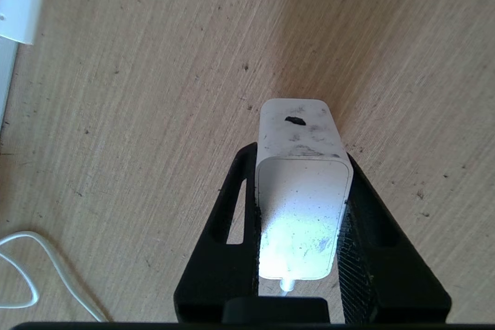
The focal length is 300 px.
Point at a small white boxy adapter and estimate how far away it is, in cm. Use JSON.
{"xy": [305, 170], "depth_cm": 9.2}
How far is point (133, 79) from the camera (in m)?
0.150
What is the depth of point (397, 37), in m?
0.127
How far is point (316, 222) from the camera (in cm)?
10.0
